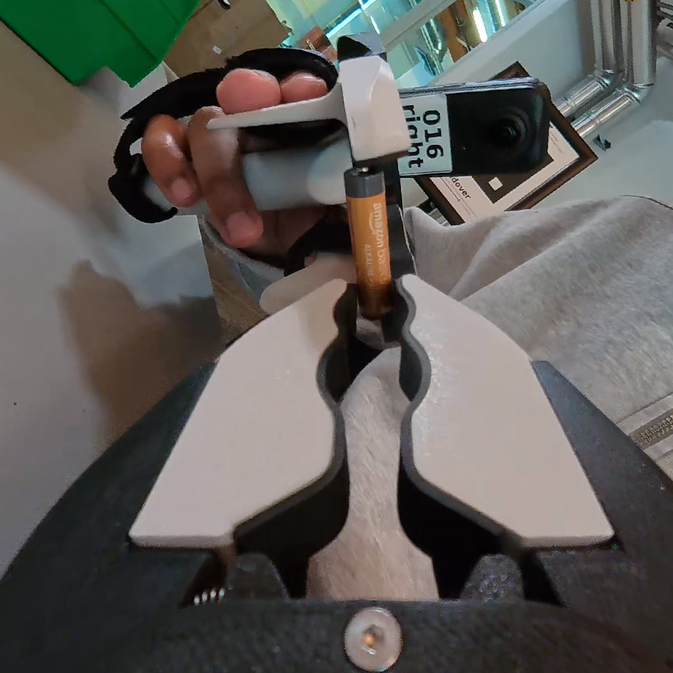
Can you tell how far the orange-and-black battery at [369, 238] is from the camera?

about 126 millimetres

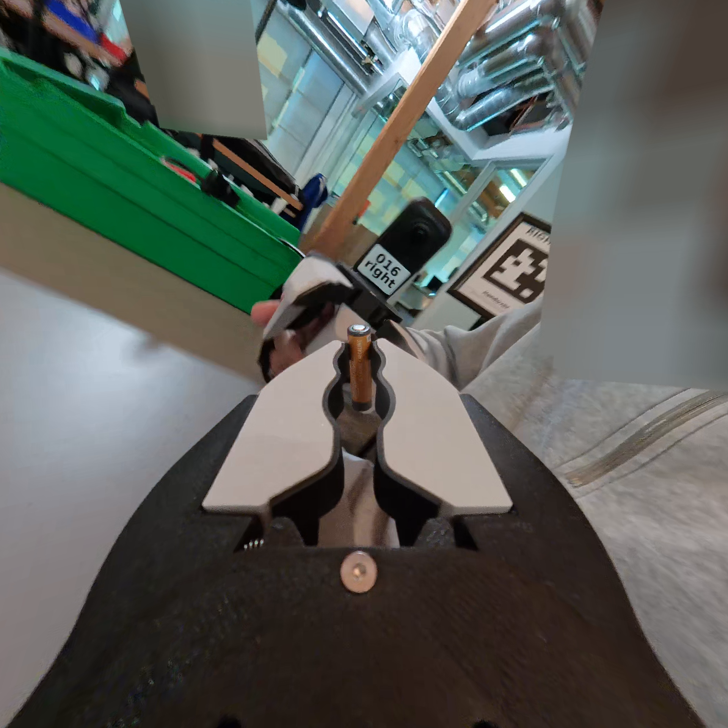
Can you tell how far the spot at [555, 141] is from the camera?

about 2799 millimetres

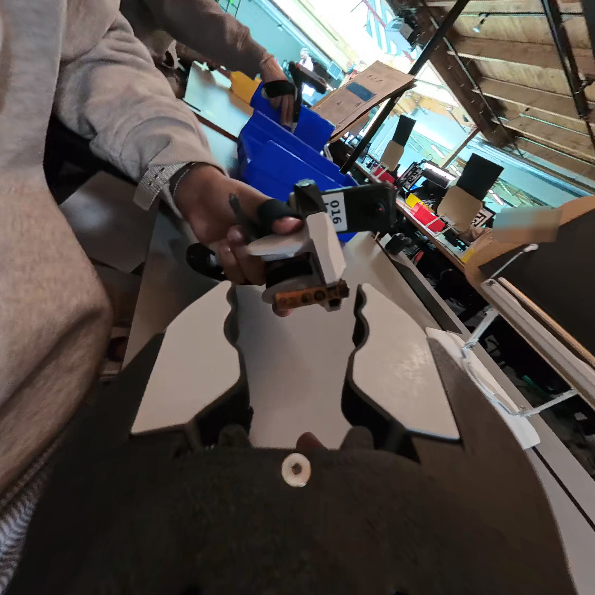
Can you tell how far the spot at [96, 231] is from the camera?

about 693 millimetres

